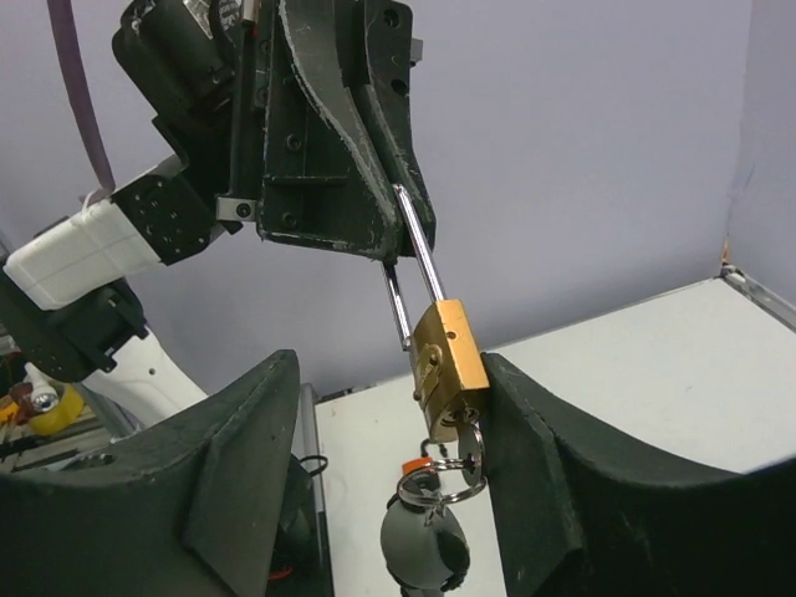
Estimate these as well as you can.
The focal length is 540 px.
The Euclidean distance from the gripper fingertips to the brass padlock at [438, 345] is 1 inch.
